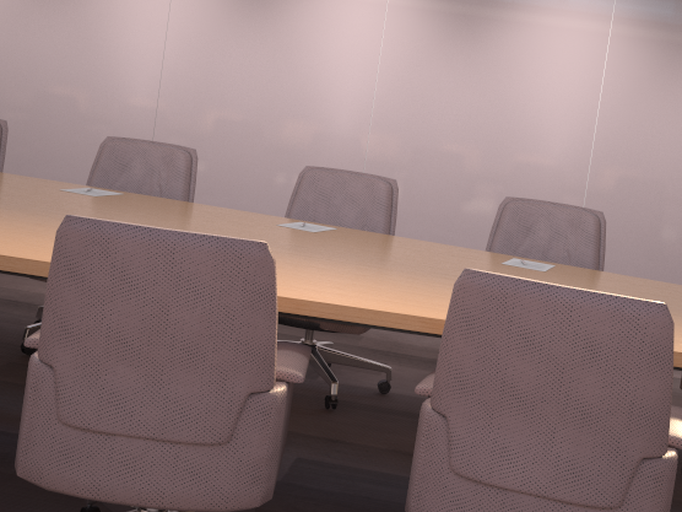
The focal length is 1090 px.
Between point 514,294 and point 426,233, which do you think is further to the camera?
point 426,233

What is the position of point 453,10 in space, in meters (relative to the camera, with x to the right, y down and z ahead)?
(0.78, -1.70, 7.44)

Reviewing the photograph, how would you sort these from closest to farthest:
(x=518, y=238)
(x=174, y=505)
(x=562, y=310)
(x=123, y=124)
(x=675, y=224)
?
1. (x=562, y=310)
2. (x=174, y=505)
3. (x=518, y=238)
4. (x=675, y=224)
5. (x=123, y=124)

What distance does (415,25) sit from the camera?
750cm

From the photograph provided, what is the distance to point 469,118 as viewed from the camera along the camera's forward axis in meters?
7.51

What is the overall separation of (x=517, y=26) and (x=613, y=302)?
213 inches

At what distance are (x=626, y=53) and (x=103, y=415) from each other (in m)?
5.68

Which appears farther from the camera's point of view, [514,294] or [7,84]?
[7,84]

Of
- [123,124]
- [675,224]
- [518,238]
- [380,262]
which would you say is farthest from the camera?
[123,124]

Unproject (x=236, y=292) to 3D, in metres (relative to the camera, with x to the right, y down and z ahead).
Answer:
(-0.23, 0.08, 2.41)

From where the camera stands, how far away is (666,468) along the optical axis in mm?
2415

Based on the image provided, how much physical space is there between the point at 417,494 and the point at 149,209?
208 centimetres

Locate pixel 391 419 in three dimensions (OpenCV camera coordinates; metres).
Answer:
(0.21, 0.67, 4.56)

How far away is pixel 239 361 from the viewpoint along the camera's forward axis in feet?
8.09

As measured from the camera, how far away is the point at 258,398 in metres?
2.52

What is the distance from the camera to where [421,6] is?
7.47m

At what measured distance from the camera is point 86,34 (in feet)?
25.9

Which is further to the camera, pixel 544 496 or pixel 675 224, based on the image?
pixel 675 224

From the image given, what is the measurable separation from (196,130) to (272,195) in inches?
28.5

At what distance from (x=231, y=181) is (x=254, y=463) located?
5444 millimetres

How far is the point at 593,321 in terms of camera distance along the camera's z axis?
90.5 inches

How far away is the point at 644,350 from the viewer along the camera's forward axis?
231 cm

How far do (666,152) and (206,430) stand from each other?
18.2 feet
